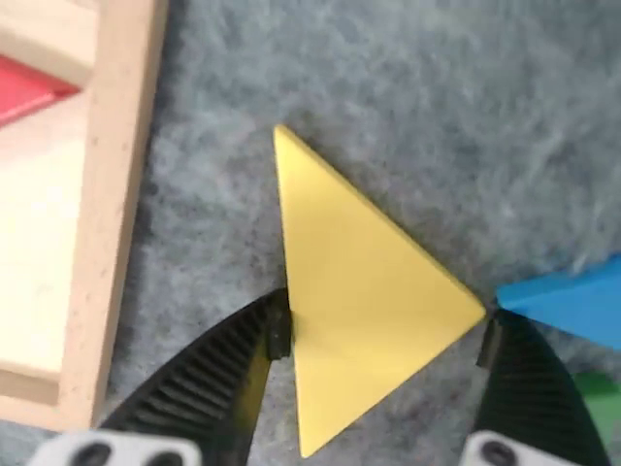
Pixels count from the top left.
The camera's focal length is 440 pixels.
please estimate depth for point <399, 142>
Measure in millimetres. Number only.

102

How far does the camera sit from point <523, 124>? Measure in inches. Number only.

3.9

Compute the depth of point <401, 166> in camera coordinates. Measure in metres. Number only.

0.105

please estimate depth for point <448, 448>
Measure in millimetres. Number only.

142

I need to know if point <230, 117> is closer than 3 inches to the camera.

no

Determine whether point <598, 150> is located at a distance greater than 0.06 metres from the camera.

yes

